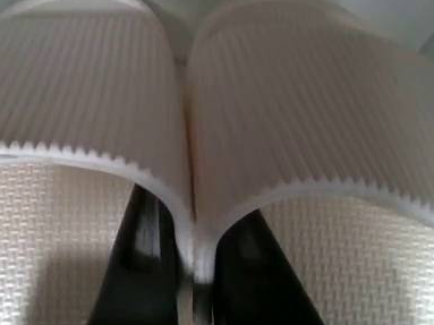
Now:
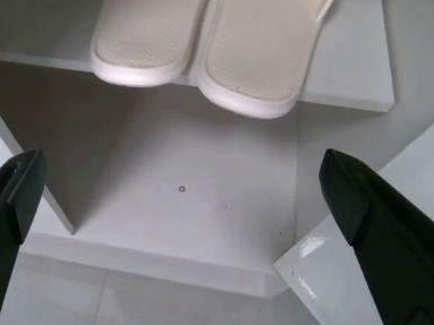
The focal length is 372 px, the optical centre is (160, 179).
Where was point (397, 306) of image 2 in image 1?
on the gripper
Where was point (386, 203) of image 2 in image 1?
on the gripper
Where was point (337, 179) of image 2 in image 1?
on the gripper
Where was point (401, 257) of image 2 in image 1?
on the gripper
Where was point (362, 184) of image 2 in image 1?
on the gripper
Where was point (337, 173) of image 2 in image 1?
on the gripper
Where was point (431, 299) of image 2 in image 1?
on the gripper
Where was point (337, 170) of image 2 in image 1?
on the gripper
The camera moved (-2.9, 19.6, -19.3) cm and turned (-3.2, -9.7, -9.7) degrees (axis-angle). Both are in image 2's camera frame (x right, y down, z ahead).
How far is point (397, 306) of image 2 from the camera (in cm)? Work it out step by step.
Same point in image 1: it moves with the camera, so can't triangulate
Depth ≈ 8.7 cm
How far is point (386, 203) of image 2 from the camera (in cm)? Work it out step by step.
Same point in image 1: it moves with the camera, so can't triangulate
Depth ≈ 9.2 cm
